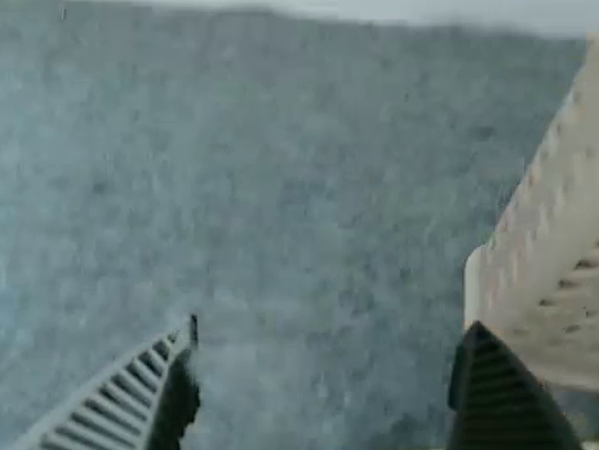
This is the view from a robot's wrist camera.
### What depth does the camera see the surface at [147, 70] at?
39.6 centimeters

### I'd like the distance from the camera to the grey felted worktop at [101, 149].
35.0 centimeters

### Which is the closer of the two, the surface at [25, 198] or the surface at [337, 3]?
the surface at [25, 198]

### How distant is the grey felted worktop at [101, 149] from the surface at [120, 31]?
11.9 centimeters

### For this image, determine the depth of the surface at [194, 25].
42.8 centimeters

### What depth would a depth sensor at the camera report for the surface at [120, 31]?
42.1 centimeters

